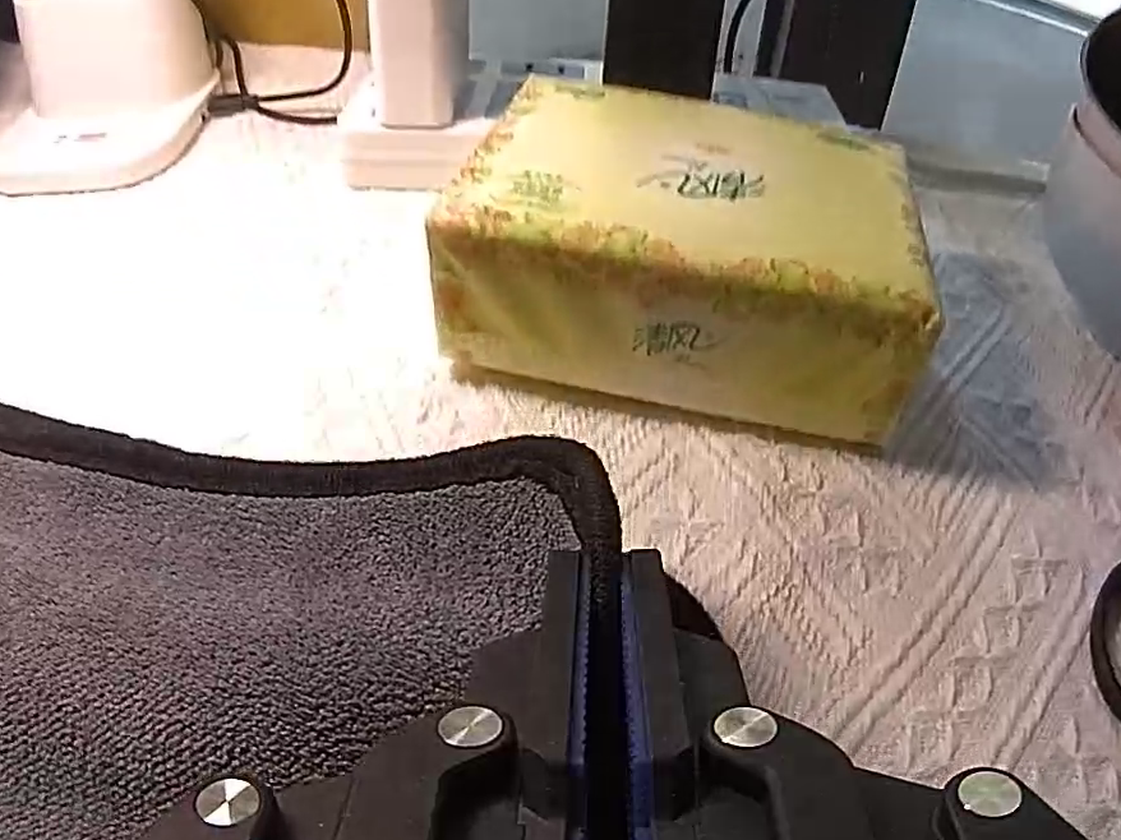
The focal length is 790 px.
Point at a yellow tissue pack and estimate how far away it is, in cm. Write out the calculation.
Position in the image: (684, 253)
Edge pixels: (435, 202), (937, 304)
Apparent span = sqrt((937 - 435)^2 + (304 - 202)^2) = 512 px
Actual span: about 11.8 cm
Distance from the camera = focal length * actual span / apparent span = 790 * 11.8 / 512 = 18.2 cm
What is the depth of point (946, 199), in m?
0.303
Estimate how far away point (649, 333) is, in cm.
18.5
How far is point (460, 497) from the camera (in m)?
0.161
